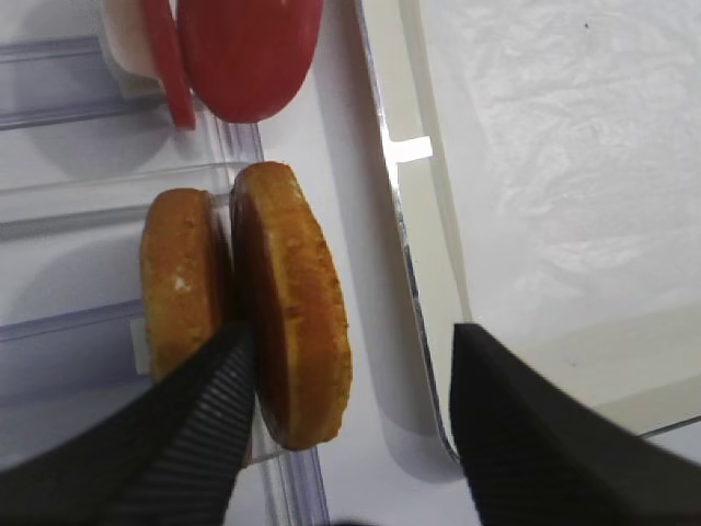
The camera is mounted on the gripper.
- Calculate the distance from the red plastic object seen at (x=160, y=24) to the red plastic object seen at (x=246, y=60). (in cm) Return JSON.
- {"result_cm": 3.9}
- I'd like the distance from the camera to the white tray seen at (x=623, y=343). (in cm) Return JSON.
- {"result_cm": 28.2}
